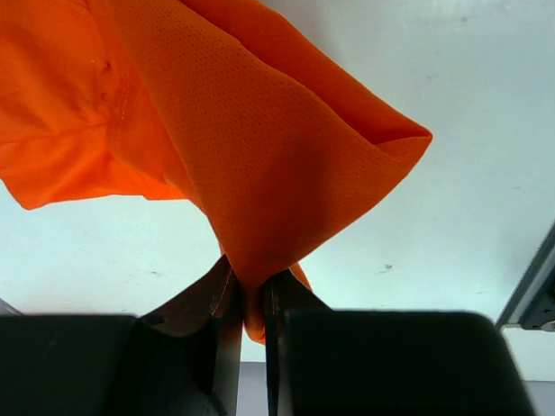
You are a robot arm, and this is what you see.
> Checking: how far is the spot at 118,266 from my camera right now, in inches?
16.7 in
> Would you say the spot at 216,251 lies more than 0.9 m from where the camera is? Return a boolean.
false
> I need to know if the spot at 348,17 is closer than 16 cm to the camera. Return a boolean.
false
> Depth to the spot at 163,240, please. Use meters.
0.377 m
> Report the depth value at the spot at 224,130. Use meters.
0.115 m
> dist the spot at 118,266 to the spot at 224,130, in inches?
14.5 in
